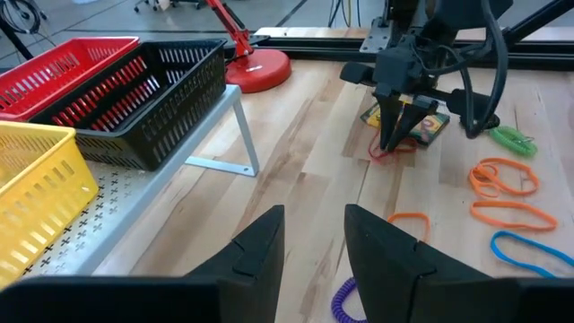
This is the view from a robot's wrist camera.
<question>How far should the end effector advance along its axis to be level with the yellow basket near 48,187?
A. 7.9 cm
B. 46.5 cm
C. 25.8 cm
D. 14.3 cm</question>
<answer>A</answer>
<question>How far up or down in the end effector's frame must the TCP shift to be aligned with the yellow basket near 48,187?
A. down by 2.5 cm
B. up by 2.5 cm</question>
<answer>A</answer>
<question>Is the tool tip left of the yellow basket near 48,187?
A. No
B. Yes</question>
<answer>A</answer>
